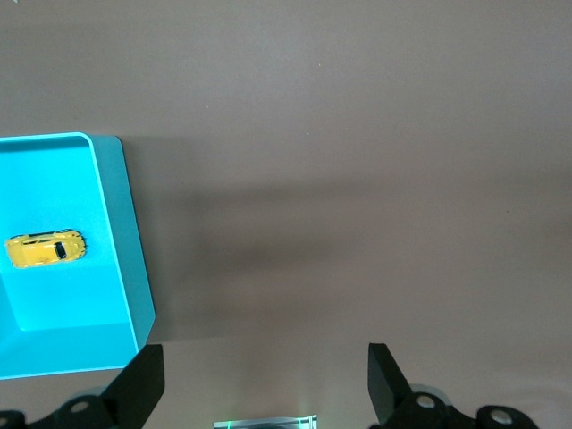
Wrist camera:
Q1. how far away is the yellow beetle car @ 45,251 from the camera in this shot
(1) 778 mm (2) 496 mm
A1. 2

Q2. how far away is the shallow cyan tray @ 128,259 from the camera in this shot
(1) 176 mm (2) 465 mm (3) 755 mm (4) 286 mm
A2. 2

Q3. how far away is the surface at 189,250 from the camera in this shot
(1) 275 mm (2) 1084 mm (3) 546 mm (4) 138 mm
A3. 3

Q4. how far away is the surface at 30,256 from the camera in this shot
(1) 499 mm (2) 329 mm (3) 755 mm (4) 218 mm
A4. 1

